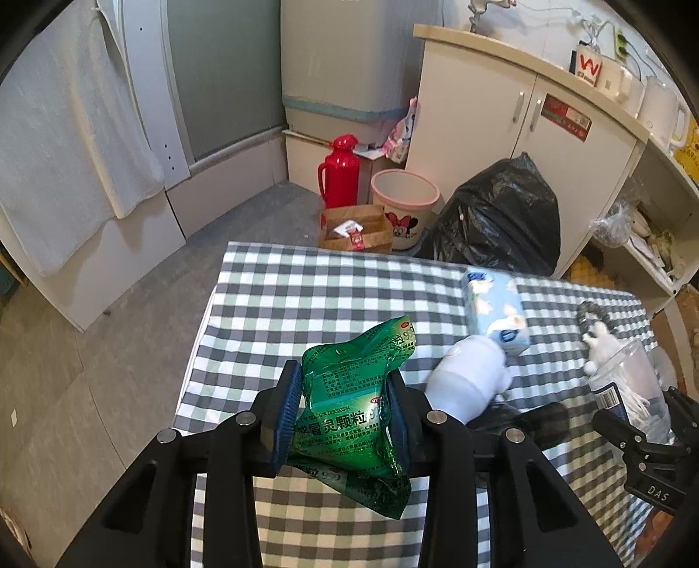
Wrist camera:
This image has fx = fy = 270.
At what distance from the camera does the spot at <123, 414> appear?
about 23.1 in
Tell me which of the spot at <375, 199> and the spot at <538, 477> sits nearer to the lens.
the spot at <538, 477>
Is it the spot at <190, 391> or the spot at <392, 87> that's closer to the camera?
the spot at <190, 391>
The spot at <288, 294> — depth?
about 8.3 in
